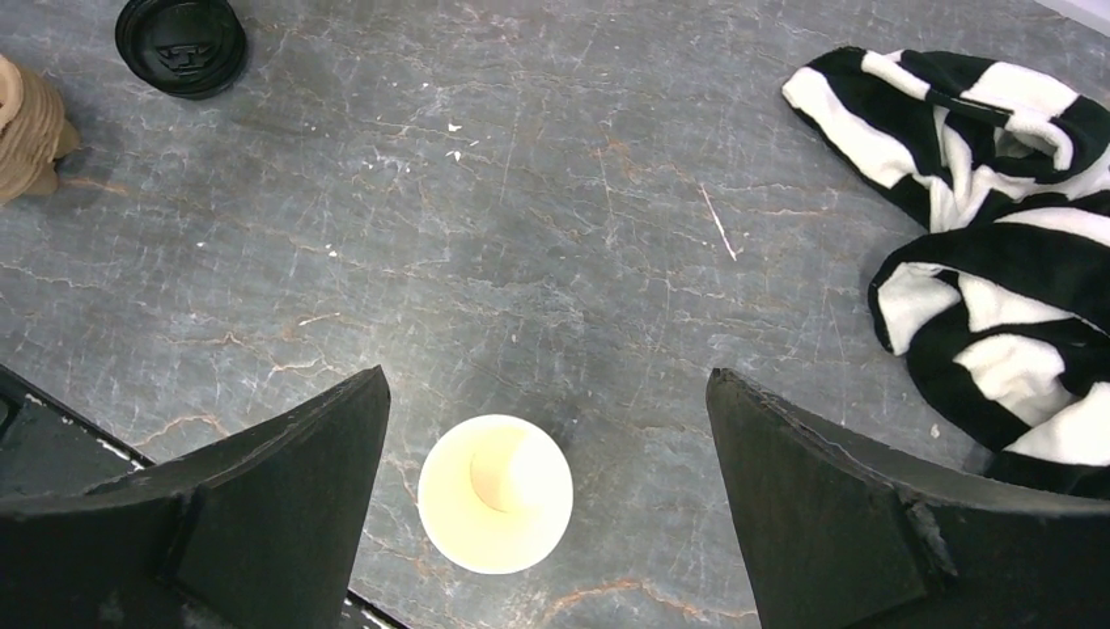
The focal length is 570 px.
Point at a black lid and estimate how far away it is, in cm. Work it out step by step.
Position in the image: (178, 36)
Edges: (119, 49), (246, 49)
Size in pixels = 246 - 119 = 127 px
True size ≈ 9.6 cm
Distance = focal length · true size / size in pixels = 570 · 9.6 / 127 = 43.1 cm
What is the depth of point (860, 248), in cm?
45.3
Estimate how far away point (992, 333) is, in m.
0.40
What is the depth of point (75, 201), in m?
0.47
